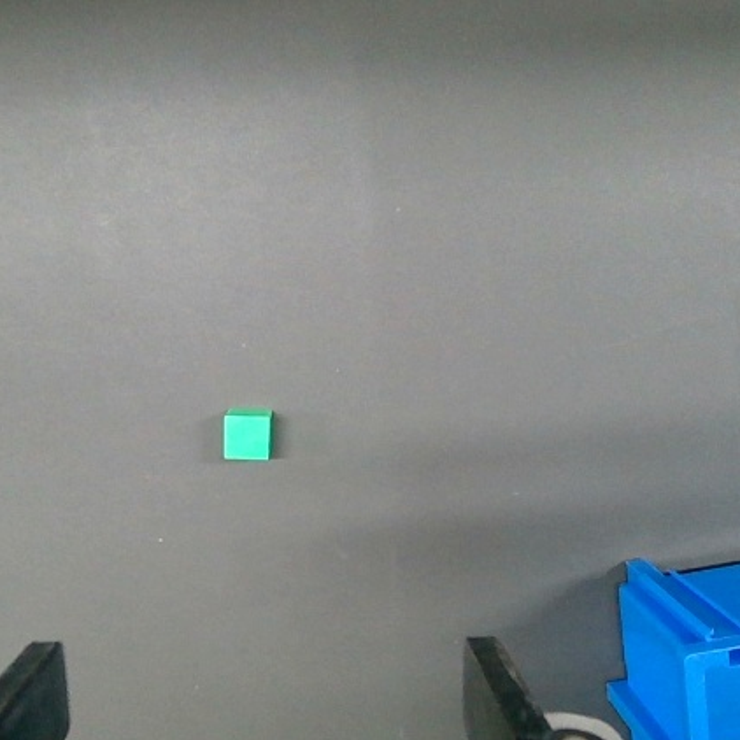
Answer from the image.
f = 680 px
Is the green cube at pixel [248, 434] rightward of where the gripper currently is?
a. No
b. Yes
a
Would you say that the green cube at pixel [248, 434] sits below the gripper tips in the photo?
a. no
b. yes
a
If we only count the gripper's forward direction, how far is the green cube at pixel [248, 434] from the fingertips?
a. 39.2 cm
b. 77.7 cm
a
